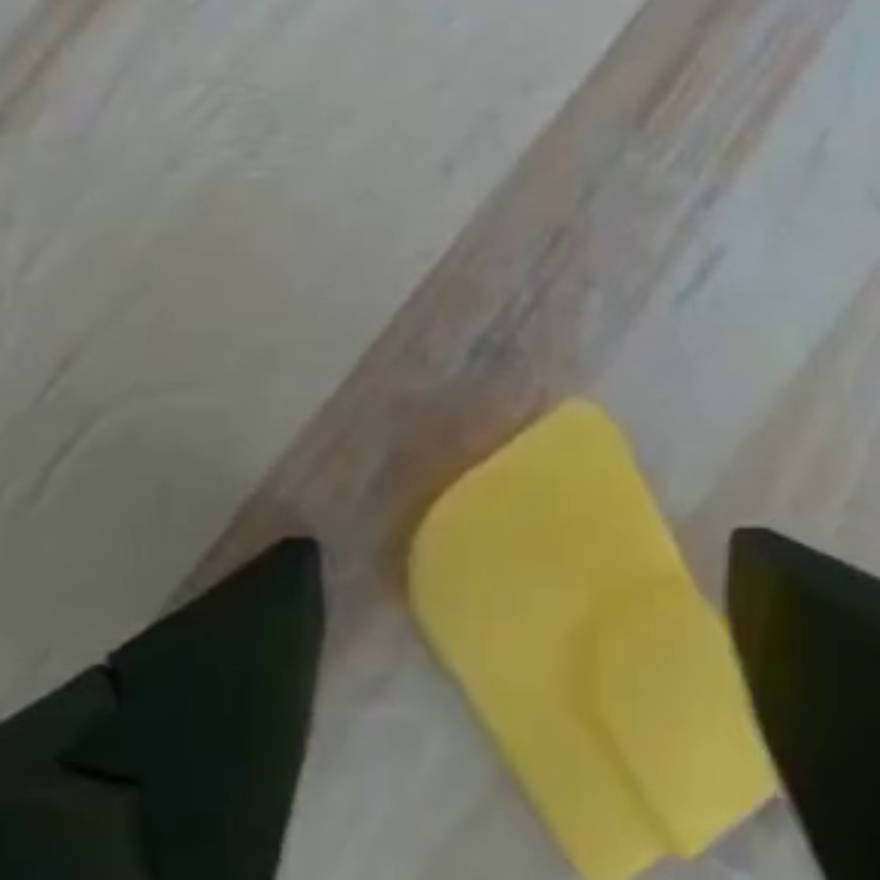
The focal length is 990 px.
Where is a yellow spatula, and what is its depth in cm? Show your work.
Location: (590, 656)
Opposite edges: (484, 722), (696, 585)
Span in the image = sqrt((696 - 484)**2 + (722 - 585)**2) = 252 px
True span ~ 2.8 cm
Distance from the camera = focal length * true span / span in the image = 990 * 2.8 / 252 = 11.0 cm
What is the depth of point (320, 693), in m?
0.103
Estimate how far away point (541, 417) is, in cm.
10.5
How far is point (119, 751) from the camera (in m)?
0.061
